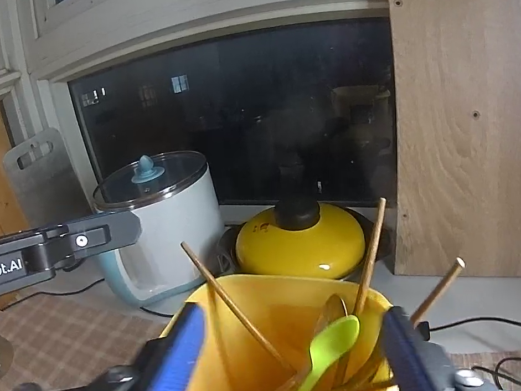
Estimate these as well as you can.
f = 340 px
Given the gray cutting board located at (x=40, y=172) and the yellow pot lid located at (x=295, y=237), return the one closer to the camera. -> the yellow pot lid
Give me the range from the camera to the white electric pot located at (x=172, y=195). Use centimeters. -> 38.8 cm
